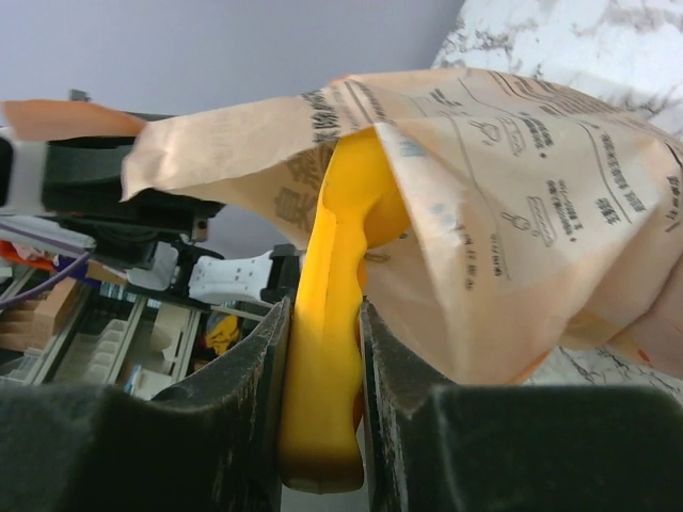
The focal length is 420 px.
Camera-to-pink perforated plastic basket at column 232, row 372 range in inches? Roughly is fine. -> Not found.
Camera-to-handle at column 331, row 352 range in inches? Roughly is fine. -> 5 inches.
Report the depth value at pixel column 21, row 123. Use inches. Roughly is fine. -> 7 inches.
